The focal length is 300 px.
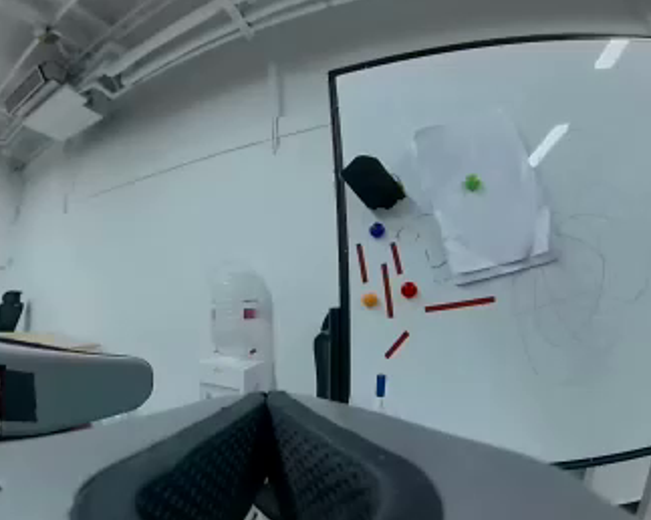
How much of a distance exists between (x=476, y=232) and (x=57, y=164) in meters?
4.263

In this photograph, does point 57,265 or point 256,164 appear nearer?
point 256,164

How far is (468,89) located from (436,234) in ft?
1.091

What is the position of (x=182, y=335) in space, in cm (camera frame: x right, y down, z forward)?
(-92.1, 50.9, 181.7)

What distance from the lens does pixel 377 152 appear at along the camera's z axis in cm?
64.1

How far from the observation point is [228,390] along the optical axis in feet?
4.537

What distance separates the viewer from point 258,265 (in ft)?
5.642

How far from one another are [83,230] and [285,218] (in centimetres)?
218.5

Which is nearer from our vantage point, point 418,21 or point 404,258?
point 404,258

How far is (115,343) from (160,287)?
0.686 metres

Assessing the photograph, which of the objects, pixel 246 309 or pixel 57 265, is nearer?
pixel 246 309

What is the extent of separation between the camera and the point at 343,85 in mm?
683

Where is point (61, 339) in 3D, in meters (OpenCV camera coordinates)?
(-2.392, 0.785, 2.123)

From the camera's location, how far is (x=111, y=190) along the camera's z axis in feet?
7.427

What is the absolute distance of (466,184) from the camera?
578mm

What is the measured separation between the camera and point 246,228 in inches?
69.99

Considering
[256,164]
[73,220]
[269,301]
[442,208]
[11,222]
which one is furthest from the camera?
[11,222]

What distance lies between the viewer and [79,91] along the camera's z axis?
75.22 inches

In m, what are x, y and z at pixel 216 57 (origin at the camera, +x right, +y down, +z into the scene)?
(-0.829, -1.651, 2.053)

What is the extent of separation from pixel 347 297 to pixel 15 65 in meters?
3.189

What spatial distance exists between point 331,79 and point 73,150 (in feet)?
11.603

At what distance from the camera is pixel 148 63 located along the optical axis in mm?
1749

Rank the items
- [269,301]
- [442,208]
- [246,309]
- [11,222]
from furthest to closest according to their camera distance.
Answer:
1. [11,222]
2. [269,301]
3. [246,309]
4. [442,208]
